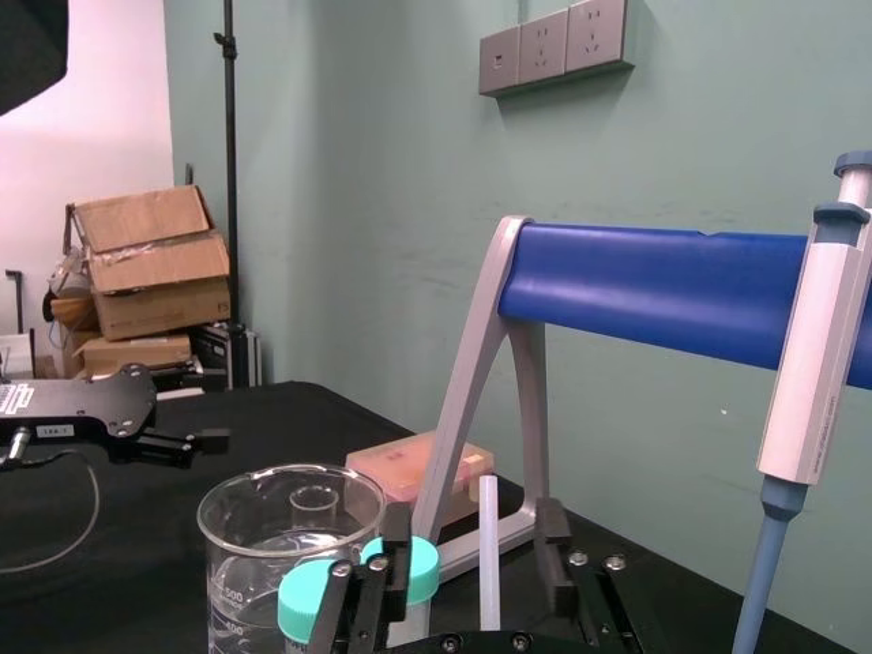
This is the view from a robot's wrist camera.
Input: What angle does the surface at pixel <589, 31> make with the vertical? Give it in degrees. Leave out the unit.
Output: 0
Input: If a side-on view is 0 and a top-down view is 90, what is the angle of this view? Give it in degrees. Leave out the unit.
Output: 11
